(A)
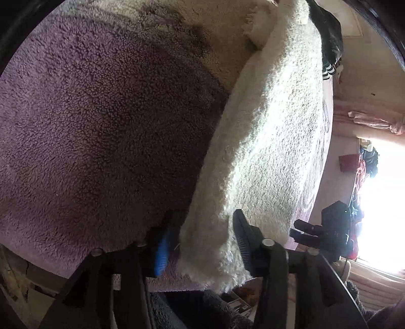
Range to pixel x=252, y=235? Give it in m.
0.087
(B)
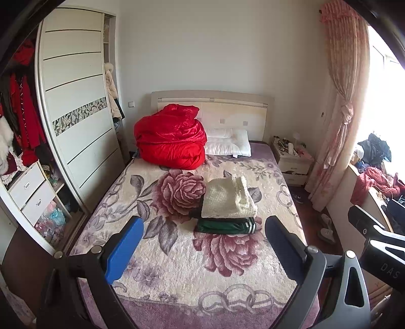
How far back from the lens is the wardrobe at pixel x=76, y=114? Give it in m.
0.946
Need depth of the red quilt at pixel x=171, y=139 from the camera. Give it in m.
1.082
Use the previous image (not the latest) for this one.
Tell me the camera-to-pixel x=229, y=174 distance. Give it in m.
0.109
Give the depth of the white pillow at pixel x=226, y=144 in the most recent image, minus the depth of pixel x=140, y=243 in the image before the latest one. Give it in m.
1.238
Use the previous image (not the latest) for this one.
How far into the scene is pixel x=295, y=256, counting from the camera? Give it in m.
0.067
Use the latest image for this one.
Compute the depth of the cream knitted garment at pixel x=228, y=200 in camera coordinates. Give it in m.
0.756
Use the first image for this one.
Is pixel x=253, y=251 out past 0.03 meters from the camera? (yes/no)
Yes.
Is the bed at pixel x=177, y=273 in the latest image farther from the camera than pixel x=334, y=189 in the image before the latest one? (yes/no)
No.
